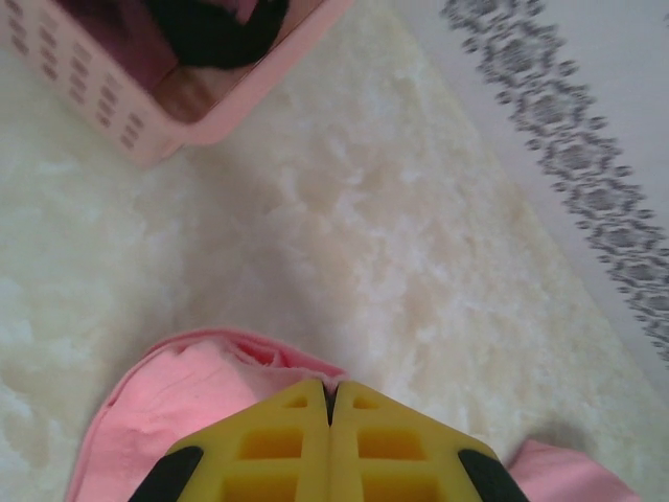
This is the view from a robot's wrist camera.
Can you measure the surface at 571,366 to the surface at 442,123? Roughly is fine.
33cm.
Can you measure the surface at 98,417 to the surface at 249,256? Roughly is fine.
12cm.
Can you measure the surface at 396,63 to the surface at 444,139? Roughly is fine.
8cm.
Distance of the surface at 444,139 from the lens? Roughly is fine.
39cm.
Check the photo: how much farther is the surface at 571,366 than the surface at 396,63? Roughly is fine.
12cm.
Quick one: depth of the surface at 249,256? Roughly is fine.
27cm.
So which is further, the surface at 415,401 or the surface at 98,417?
The surface at 415,401.
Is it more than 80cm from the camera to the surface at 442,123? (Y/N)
N.
